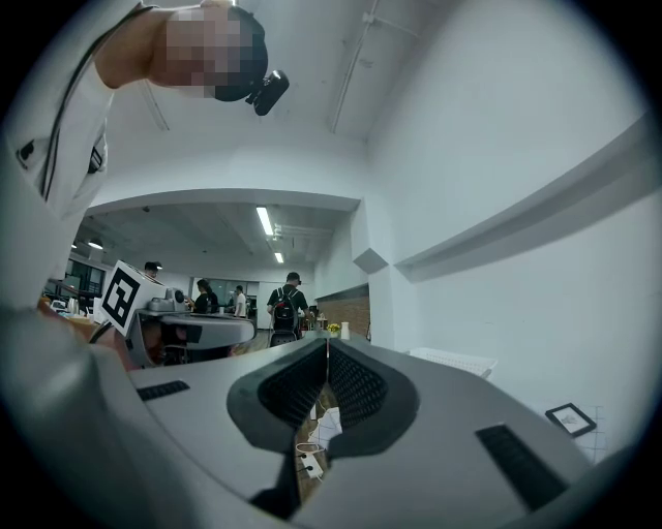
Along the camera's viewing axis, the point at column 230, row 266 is 5.52 metres out.
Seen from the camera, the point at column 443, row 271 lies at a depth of 0.89 metres.
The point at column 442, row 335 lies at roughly 0.84 metres from the camera.
